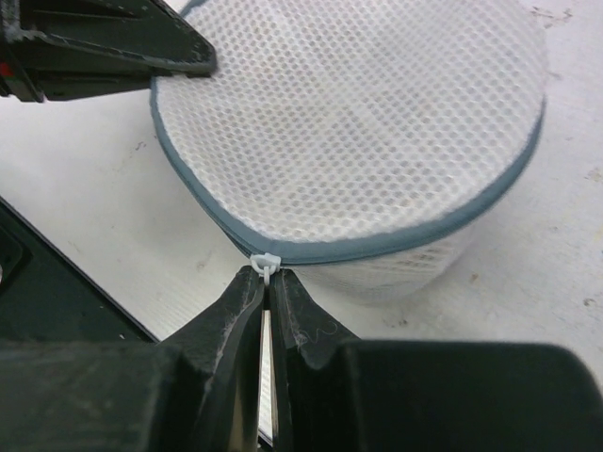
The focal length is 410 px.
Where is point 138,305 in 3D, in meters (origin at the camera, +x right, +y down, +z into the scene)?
(-0.121, 0.059, 0.296)

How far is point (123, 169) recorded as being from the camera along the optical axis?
1.102 ft

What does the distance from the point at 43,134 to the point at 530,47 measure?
389 mm

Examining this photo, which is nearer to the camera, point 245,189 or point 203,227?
point 245,189

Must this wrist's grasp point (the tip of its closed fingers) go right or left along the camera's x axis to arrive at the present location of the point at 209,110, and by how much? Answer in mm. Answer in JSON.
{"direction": "left", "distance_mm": 25}

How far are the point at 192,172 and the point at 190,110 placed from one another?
3.3 cm

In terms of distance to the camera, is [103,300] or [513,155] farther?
[103,300]

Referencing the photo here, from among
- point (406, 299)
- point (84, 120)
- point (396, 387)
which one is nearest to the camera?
point (396, 387)

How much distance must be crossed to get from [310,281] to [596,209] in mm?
183

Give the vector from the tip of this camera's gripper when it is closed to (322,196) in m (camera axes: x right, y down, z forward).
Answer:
(0.020, -0.028, -0.014)

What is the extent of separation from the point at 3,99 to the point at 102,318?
26.7 cm

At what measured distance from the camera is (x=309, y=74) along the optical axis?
0.522 ft

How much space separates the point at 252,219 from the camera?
0.136 m

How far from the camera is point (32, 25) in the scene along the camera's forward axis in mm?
150

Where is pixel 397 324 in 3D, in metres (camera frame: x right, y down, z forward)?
(0.060, 0.062, 0.261)

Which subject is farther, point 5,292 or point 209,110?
point 5,292

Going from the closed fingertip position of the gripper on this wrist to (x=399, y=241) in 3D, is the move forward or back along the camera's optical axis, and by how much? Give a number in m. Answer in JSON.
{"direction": "back", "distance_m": 0.020}

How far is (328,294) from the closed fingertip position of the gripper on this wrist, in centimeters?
13.2

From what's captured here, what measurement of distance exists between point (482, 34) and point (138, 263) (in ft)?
0.868

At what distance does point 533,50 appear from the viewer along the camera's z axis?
150 millimetres

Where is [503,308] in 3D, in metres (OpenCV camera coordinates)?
(0.121, 0.050, 0.253)

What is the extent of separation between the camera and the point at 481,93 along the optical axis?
0.145 metres

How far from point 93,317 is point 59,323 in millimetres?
29

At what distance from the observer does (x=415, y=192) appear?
0.133m

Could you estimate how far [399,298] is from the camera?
26.5 cm

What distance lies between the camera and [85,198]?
0.335m

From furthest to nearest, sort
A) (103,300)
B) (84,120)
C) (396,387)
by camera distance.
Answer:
(84,120) > (103,300) > (396,387)
